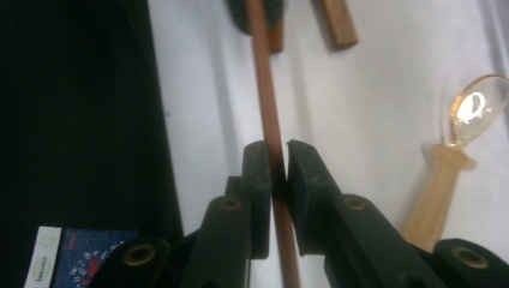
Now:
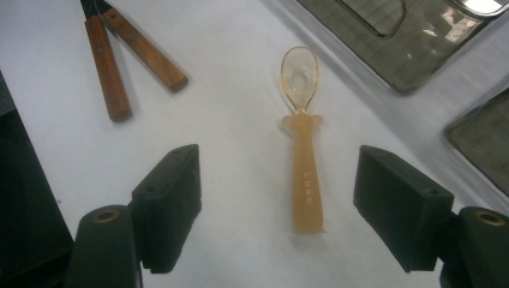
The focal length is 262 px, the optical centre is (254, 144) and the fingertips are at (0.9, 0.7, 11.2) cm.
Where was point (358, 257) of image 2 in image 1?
out of view
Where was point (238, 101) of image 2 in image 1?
[395, 97]
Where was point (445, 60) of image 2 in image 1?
out of view
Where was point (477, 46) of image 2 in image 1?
out of view
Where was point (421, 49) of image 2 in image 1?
out of view
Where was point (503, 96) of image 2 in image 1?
out of view
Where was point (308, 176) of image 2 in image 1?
[440, 220]
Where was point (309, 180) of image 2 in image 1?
[439, 225]
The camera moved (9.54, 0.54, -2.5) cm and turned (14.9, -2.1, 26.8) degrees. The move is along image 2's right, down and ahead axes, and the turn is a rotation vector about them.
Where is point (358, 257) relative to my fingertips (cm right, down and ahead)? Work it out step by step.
Match in image 1: out of view, so can't triangulate
Estimated depth: about 15.9 cm
Right of the camera = (x - centre x) * depth / focal length = (358 - 254) * 15.9 / 262 = 6.3 cm
Down from the camera = (y - centre y) * depth / focal length = (257 - 144) * 15.9 / 262 = 6.9 cm
Offset = (right, down, depth) - fingertips = (6.3, 6.9, 15.9) - (0.9, 0.7, 11.2) = (5.4, 6.2, 4.7) cm
Between the fingers? no
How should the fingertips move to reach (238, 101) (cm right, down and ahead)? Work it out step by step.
Match in image 1: (395, 97)
Lens distortion: small
With the camera's turn undone = (395, 97) rotated by (-14.9, 2.1, -26.8) degrees = (381, 104)
Disparity in x = 381 - 238 = 143 px
Pixels from centre = 381 - 254 = 127 px
Depth = (focal length * move right - pixels from centre * move ahead) / disparity = (262 * 9.54 - 127 * (-2.5)) / 143 = (2499.48 - (-317.5)) / 143 = 2816.98 / 143 = 19.7 cm
Right of the camera = (x - centre x) * depth / focal length = (238 - 254) * 19.7 / 262 = -1.2 cm
Down from the camera = (y - centre y) * depth / focal length = (101 - 144) * 19.7 / 262 = -3.2 cm
Offset = (right, down, depth) - fingertips = (-1.2, -3.2, 19.7) - (0.9, 0.7, 11.2) = (-2.1, -3.9, 8.5) cm
Between the fingers? no
